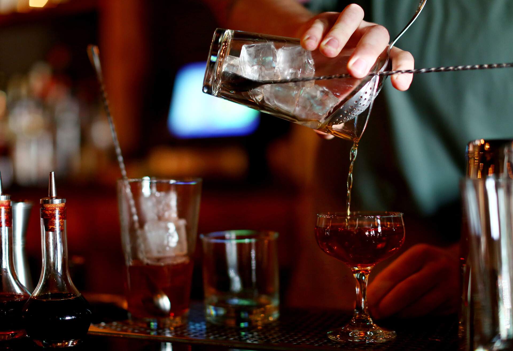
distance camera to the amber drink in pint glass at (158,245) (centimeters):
85.6
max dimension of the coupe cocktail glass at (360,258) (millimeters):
122
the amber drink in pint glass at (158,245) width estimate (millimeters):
74
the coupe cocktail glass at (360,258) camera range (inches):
31.1
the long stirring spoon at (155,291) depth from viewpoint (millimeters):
850
